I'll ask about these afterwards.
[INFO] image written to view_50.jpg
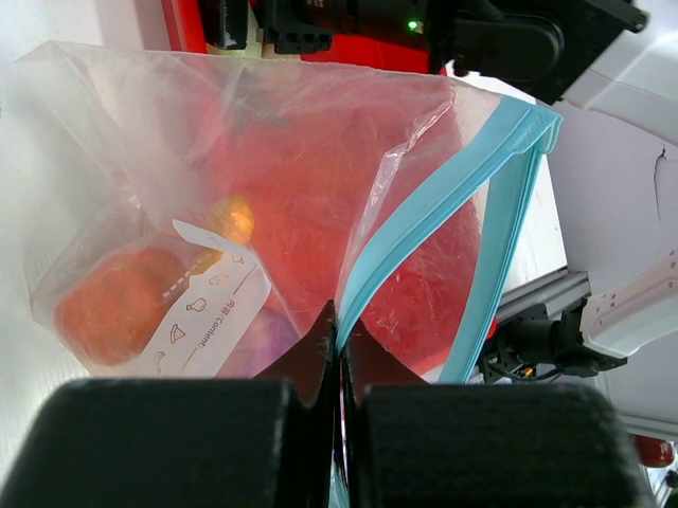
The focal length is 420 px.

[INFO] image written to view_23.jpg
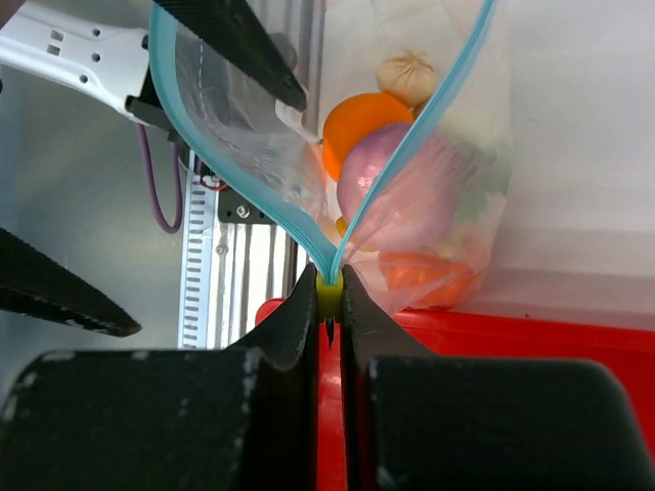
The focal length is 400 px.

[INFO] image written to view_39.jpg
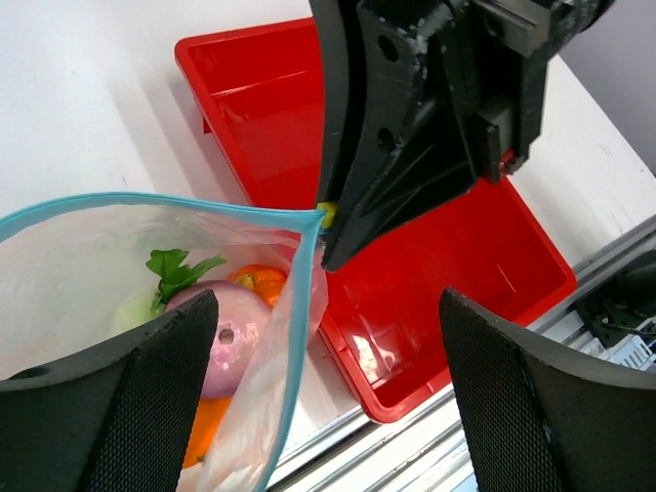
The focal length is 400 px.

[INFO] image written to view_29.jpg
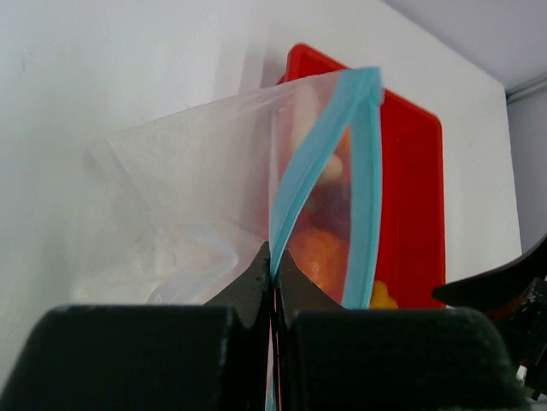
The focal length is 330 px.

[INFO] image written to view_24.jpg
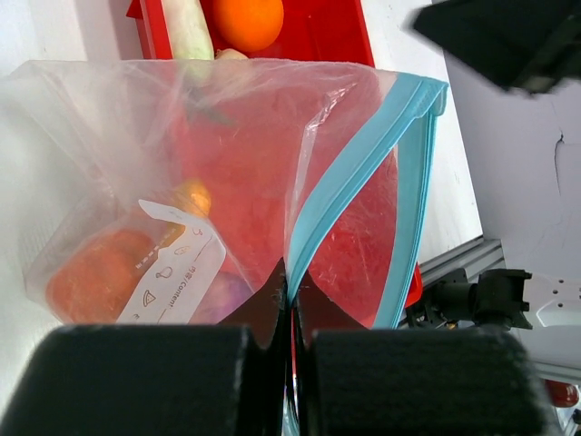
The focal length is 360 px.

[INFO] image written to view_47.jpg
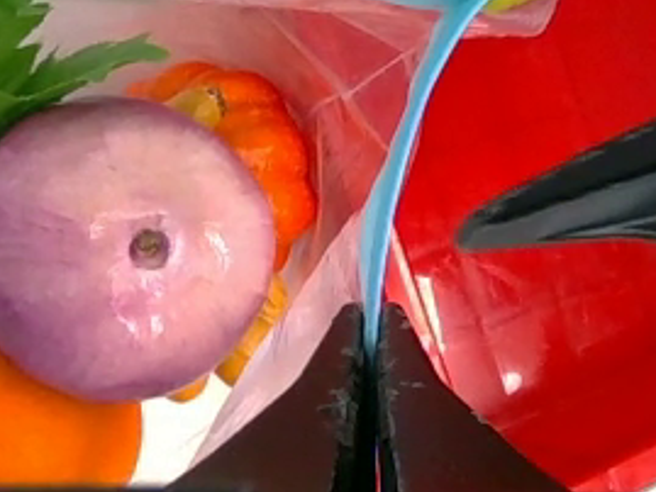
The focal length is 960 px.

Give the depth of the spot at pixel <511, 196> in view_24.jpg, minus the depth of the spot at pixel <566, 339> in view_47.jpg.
384mm

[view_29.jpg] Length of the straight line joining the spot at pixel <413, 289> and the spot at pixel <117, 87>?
Roughly 479mm

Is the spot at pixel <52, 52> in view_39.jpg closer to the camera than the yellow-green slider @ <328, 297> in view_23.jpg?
No

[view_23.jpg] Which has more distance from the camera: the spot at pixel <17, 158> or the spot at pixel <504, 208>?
The spot at pixel <17, 158>

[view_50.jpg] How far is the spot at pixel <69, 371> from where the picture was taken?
Roughly 273mm

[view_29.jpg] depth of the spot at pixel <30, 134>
Roughly 313mm

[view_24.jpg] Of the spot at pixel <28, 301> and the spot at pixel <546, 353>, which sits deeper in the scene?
The spot at pixel <546, 353>

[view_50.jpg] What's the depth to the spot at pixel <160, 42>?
Roughly 329mm

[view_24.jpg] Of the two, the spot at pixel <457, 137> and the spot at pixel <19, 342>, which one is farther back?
The spot at pixel <457, 137>

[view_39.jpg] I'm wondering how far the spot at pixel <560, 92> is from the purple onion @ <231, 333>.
Roughly 708mm

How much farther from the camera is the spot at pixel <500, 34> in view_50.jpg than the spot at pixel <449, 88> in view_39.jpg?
97mm

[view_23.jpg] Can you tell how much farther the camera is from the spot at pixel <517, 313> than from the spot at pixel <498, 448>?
Roughly 310mm

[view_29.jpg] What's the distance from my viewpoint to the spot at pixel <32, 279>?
Roughly 296mm

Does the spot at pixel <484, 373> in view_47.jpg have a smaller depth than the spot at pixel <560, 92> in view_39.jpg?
Yes

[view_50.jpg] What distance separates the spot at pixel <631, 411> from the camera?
Roughly 764mm

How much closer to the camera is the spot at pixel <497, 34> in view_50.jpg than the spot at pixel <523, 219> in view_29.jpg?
605mm

